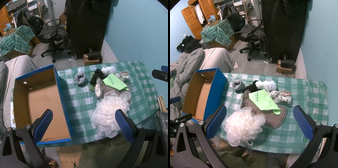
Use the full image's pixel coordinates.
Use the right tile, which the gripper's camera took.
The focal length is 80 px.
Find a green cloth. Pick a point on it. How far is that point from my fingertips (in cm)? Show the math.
Where the fingertips would meet: at (260, 106), depth ≈ 12.9 cm
Green cloth: at (263, 102), depth ≈ 30.9 cm
Ahead = object depth - fingertip depth = 30.9 - 12.9 = 18.0 cm
Right of the fingertips ≈ 1.3 cm
Down from the fingertips ≈ 3.6 cm
Total distance = sqrt(ahead^2 + right^2 + down^2) = sqrt(18.0^2 + 1.3^2 + 3.6^2) = 18.4 cm
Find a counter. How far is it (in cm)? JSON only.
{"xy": [308, 90], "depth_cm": 35.1}
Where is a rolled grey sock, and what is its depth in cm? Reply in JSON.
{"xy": [238, 84], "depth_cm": 38.7}
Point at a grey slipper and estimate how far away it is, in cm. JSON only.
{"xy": [273, 116], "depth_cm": 30.2}
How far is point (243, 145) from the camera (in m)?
0.273
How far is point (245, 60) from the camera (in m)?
1.420
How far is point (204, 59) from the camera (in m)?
0.992
